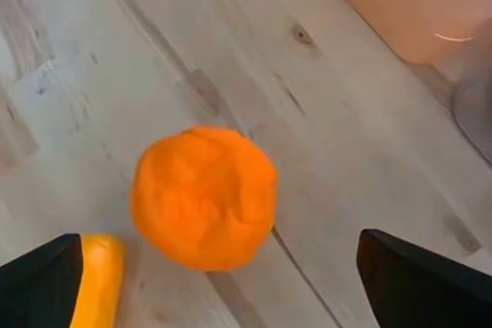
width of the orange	2.6 inches
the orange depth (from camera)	7.6 inches
